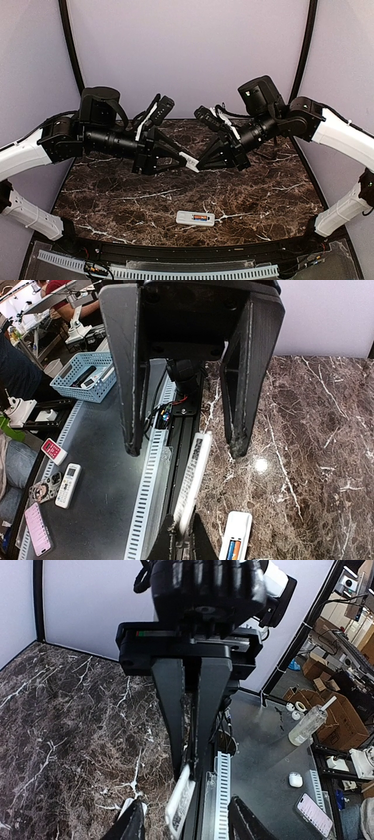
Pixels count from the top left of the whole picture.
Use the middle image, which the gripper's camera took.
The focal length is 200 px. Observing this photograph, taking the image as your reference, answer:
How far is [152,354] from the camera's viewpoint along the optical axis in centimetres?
13.5

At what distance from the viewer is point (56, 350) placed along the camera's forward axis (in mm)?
2993

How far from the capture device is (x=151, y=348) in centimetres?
12.9

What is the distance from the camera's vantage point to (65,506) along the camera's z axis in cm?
43.3

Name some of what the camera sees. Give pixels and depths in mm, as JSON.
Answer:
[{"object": "batteries", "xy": [233, 551], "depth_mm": 311}, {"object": "blue basket", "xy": [80, 371], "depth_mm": 829}]

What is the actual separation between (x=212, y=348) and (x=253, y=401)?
62 mm

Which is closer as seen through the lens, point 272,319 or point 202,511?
point 272,319

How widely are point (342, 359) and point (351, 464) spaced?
42.4 cm

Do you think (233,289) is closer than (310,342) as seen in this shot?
Yes

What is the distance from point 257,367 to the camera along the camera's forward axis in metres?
0.080

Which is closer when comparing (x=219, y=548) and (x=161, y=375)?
(x=219, y=548)

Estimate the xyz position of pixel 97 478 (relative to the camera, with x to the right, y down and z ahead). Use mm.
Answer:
(-227, 155, 493)

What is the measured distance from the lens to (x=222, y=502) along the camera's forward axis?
392 millimetres

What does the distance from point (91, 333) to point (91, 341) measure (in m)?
0.044

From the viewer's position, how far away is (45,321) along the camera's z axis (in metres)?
2.504

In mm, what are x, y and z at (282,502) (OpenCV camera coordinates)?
(209, 171, 357)

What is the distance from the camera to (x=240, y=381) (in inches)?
3.29

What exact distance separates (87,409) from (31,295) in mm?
3585
